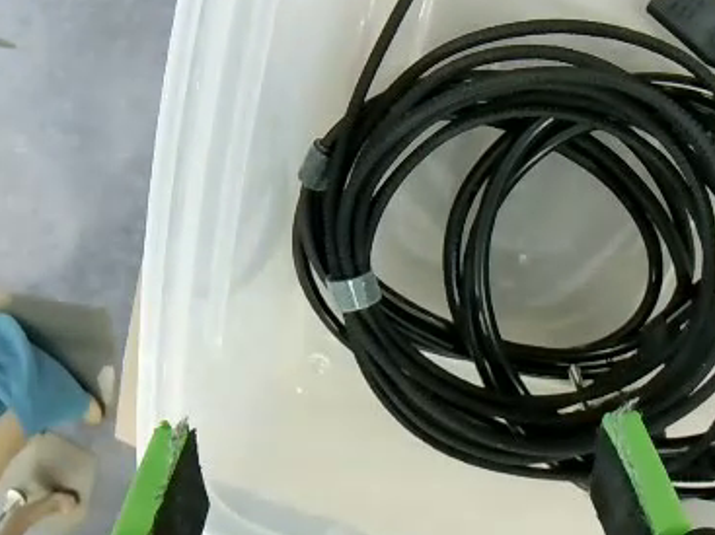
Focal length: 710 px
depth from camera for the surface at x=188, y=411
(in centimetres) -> Approx. 20.7 cm
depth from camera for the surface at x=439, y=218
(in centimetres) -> Approx. 26.0 cm
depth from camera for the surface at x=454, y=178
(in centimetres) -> Approx. 25.2 cm
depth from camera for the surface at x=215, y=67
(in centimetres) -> Approx. 15.8 cm
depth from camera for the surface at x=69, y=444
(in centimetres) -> Approx. 160.6 cm
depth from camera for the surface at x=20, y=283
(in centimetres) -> Approx. 142.2 cm
